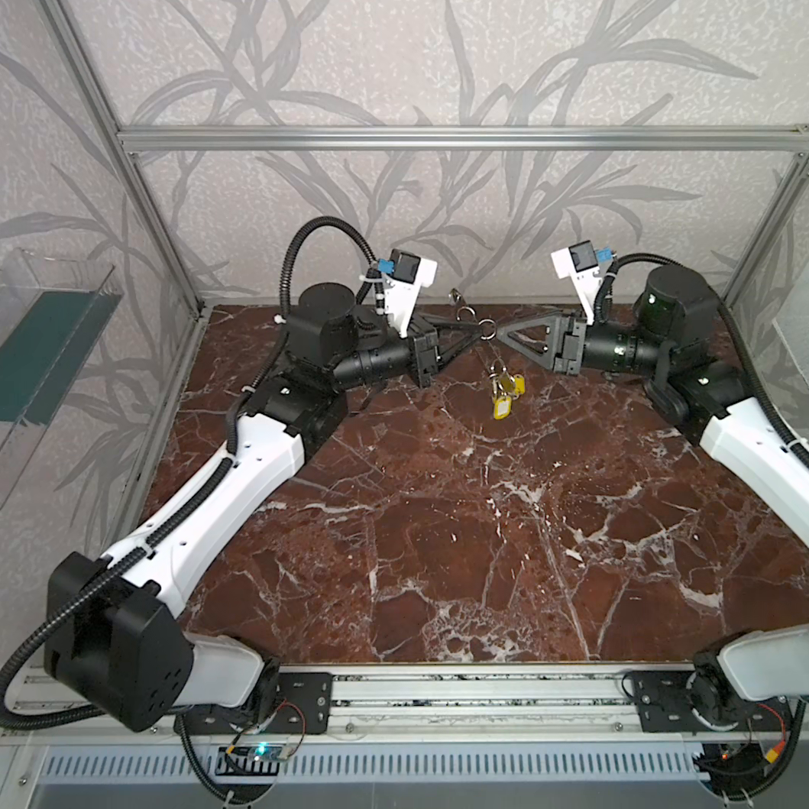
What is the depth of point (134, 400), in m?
1.058
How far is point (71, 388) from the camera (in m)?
0.692
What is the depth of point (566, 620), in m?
0.823
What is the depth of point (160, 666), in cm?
42.5
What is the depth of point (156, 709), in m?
0.439
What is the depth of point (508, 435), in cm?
102.6
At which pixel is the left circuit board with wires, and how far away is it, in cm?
(280, 732), 72.3 cm
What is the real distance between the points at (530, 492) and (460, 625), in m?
0.243
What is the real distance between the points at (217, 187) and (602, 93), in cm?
71.4
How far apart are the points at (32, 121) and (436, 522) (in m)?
0.843
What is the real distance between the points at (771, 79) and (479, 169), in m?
0.498
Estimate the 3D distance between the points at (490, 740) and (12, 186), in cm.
97.4
